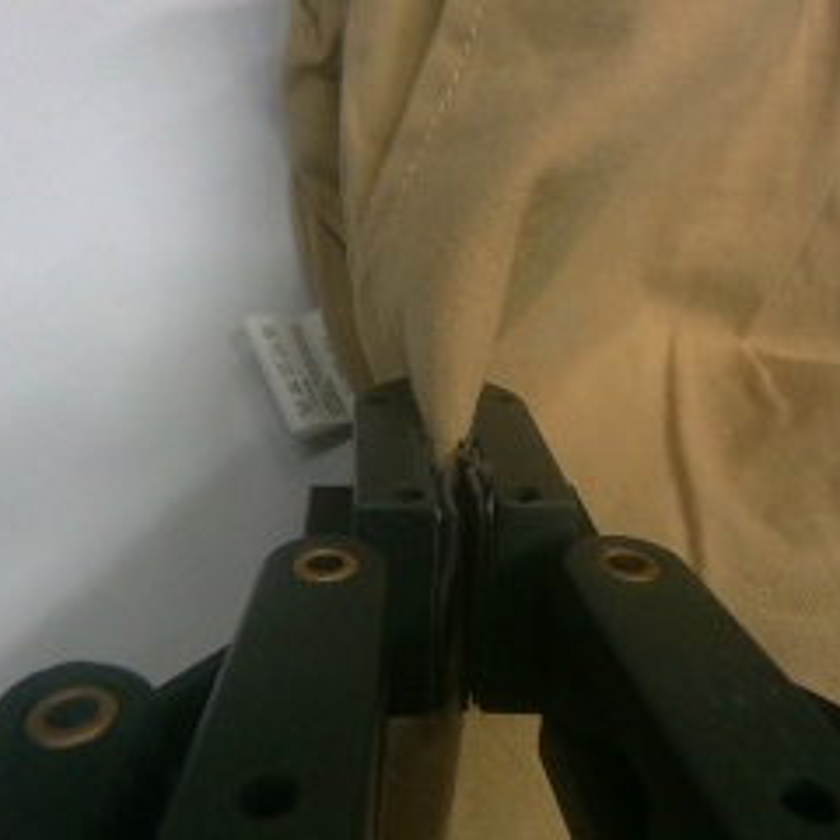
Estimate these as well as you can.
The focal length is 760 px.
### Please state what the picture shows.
The picture shows a black gripper holding a fold of tan fabric on a pale surface.

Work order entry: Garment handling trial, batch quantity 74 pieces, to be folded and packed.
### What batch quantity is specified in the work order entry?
The specified batch quantity is 74 pieces.

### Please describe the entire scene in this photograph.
A dark two-fingered gripper is pinching a fold of tan fabric that has a visible line of stitching. A small white tag with printed markings extends from the edge of the fabric. The fabric lies on a plain, pale surface.

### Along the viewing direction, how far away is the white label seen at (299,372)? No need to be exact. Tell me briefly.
15cm from the camera.

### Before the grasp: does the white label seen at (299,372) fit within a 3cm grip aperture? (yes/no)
yes

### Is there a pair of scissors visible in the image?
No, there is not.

